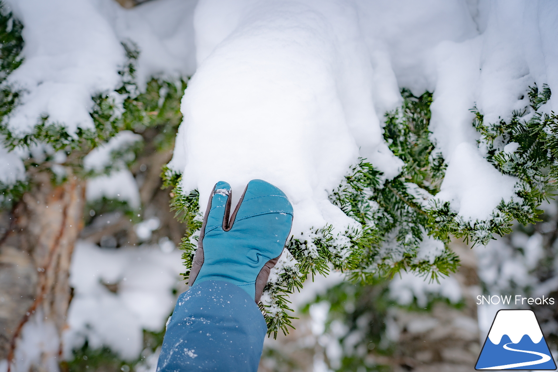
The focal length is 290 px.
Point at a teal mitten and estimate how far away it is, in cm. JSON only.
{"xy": [243, 236], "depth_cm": 47.0}
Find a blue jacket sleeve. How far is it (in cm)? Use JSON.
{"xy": [213, 330], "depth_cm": 42.5}
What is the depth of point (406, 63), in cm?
61.3
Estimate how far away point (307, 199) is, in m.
0.468
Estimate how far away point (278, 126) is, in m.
0.455
